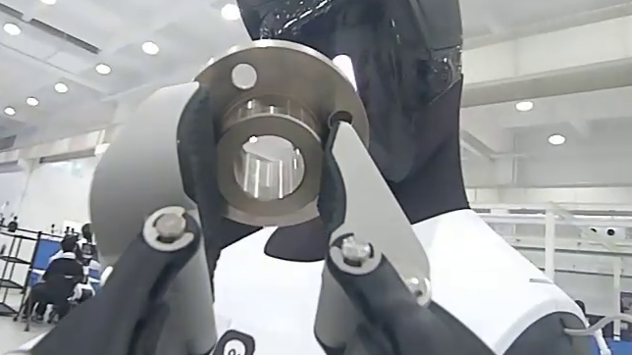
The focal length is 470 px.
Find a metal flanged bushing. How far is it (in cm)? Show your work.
Location: (275, 98)
Endpoints: (270, 40), (306, 219)
Size in the image = sqrt((306 - 270)^2 + (219 - 40)^2) = 183 px
Physical size: about 5.3 cm
Distance = focal length * physical size / size in the image = 470 * 5.3 / 183 = 13.6 cm
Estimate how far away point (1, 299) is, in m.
5.326
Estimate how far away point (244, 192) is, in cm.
13.4
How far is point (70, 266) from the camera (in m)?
5.402
